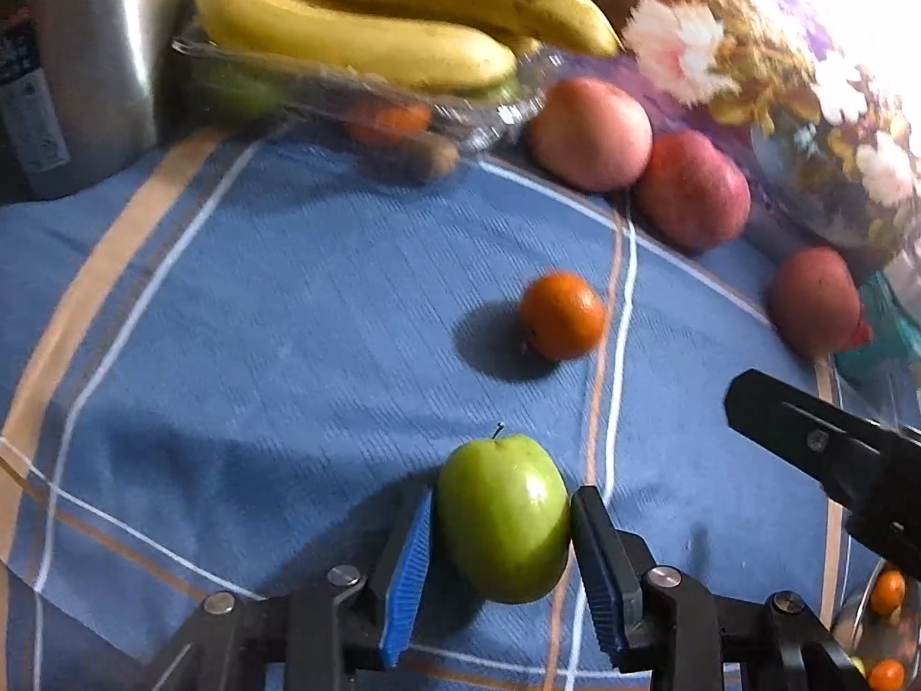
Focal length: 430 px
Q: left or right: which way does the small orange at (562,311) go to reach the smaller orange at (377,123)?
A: left
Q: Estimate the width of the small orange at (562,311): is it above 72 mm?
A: no
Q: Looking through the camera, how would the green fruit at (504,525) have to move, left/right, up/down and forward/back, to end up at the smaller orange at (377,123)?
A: 57 mm to the left, 155 mm up and 58 mm forward
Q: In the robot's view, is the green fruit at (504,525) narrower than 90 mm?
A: yes
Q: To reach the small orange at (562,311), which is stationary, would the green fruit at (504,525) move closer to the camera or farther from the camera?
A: farther
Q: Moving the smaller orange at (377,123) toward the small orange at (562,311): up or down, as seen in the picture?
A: down
